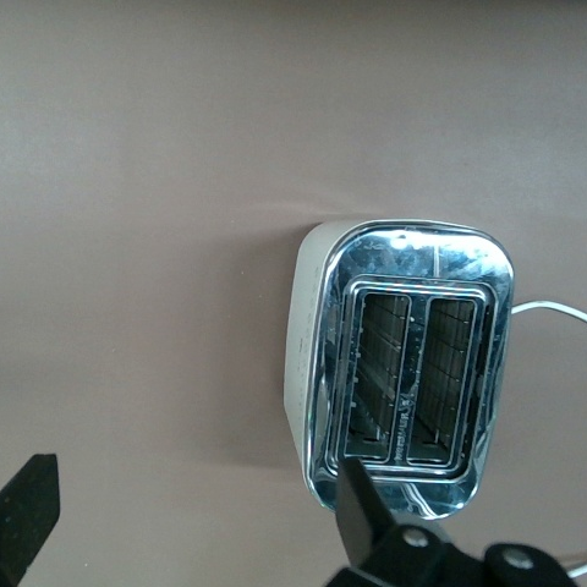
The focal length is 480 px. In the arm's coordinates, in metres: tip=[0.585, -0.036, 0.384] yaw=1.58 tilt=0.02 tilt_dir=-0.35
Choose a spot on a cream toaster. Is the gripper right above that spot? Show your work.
Cream toaster: pixel (394, 367)
Where the gripper would land: (222, 303)
Error right in the image ≈ 0.143 m
Error up in the image ≈ -0.028 m
Image right, in the arm's axes = (cos(yaw), sin(yaw)) = (cos(1.58), sin(1.58)) = (-0.009, 1.000)
Image up, in the arm's axes = (-sin(yaw), cos(yaw)) = (-1.000, -0.009)
Move = error right × image right + error up × image up = 0.143 × (-0.009, 1.000) + (-0.028) × (-1.000, -0.009) = (0.027, 0.143) m
New position = tip + move = (0.585, -0.036) + (0.027, 0.143) = (0.612, 0.107) m
Distance to move = √(0.027² + 0.143²) = 0.146 m
Lined up (within 0.02 m)? 0.146 ≥ 0.02, so no
